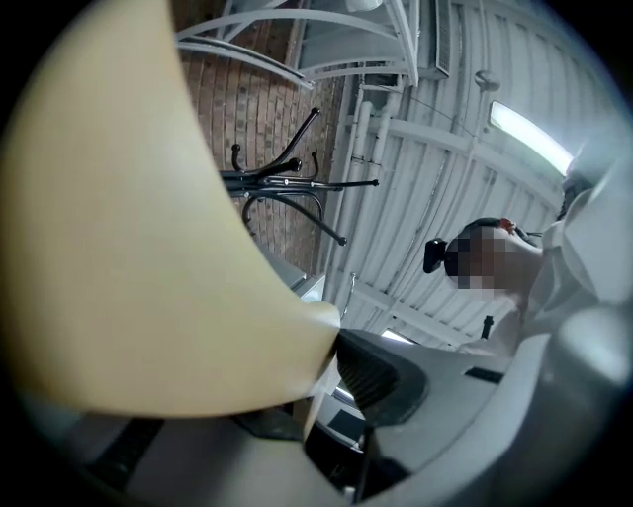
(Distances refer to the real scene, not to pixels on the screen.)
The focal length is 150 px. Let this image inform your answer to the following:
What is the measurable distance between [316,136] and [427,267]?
1.20 meters

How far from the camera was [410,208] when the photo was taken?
139.6 centimetres

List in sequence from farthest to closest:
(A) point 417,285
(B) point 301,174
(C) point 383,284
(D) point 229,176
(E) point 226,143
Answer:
(C) point 383,284 → (A) point 417,285 → (B) point 301,174 → (E) point 226,143 → (D) point 229,176

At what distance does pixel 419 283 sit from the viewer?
5.375 ft

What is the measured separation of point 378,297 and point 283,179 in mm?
1983

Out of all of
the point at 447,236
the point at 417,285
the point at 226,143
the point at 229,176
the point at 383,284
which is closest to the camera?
the point at 229,176

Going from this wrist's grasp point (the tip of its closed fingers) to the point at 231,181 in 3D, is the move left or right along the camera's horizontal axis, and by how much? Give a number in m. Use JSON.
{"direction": "left", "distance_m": 0.168}

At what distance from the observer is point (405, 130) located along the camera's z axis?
956mm

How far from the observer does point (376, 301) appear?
1893 mm

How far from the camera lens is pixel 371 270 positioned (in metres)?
1.99

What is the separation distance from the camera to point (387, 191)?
146.2 centimetres

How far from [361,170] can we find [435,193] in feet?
2.56

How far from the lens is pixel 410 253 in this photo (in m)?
1.57

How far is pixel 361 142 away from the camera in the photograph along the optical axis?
1.04 metres

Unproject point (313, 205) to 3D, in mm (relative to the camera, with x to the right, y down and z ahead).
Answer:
(-56, -473, 1364)

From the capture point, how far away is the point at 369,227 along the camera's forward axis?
5.749 ft

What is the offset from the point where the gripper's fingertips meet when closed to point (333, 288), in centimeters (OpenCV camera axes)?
(19.5, 40.1, 190.6)

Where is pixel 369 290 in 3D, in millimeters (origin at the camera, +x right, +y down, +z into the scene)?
(711, 495, 2019)

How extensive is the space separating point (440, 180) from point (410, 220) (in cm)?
50.6

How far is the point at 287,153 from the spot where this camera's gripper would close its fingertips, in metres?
0.36

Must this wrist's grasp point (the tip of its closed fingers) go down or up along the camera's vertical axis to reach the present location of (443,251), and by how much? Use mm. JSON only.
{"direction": "up", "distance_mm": 66}

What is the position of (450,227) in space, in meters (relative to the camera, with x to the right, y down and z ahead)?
(1.333, -0.288, 1.215)

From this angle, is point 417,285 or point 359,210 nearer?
point 359,210

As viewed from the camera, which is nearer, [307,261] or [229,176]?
[229,176]

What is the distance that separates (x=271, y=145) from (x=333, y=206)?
90.1 centimetres

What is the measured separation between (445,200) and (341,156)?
1.10 metres

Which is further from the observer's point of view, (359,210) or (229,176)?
(359,210)
